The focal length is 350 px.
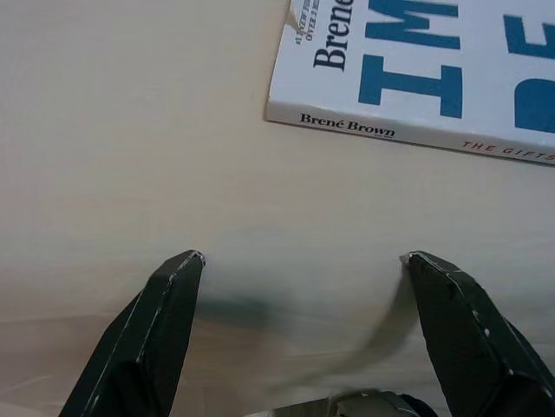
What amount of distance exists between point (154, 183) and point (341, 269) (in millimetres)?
72

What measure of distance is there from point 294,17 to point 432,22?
5.7 cm

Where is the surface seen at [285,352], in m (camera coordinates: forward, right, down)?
(0.114, 0.002, 0.047)

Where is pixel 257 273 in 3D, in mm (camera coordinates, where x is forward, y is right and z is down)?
(116, -7, 22)

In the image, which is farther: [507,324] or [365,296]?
[365,296]

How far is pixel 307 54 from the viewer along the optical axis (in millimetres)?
139

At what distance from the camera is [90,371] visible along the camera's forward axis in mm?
66

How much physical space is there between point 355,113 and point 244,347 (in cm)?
8.9

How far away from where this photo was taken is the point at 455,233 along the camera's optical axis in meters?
0.121

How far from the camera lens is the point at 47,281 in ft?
0.375

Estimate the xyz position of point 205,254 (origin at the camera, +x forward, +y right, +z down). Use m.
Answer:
(0.117, -0.025, 0.016)

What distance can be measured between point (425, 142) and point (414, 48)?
1.57 inches

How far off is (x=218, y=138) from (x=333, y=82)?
0.159ft

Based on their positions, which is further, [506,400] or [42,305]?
[42,305]

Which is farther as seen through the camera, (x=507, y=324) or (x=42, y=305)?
(x=42, y=305)

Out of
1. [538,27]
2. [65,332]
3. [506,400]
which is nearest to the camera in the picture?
[506,400]

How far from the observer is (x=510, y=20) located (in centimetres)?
14.6

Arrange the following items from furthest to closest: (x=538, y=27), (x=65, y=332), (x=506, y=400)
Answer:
(x=538, y=27) > (x=65, y=332) > (x=506, y=400)

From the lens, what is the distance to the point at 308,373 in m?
0.118

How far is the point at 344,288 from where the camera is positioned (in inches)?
4.62

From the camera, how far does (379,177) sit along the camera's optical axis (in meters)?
0.129

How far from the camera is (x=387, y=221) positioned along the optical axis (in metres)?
0.122
